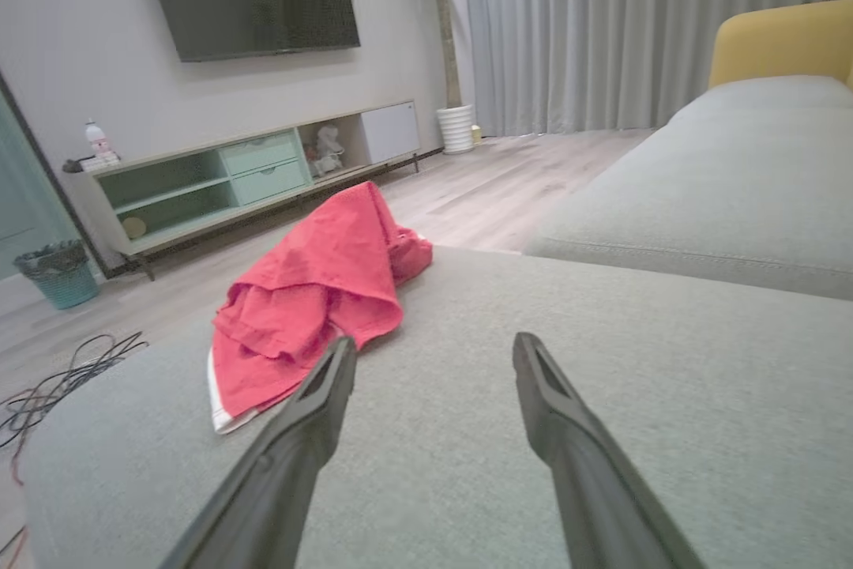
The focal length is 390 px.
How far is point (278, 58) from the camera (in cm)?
226.5
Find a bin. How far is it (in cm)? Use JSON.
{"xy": [58, 272], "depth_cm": 160.8}
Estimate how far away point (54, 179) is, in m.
1.64
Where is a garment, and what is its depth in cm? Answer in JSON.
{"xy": [310, 293], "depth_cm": 34.5}
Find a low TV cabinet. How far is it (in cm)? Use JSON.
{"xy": [255, 174], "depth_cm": 202.7}
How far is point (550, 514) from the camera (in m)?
0.17
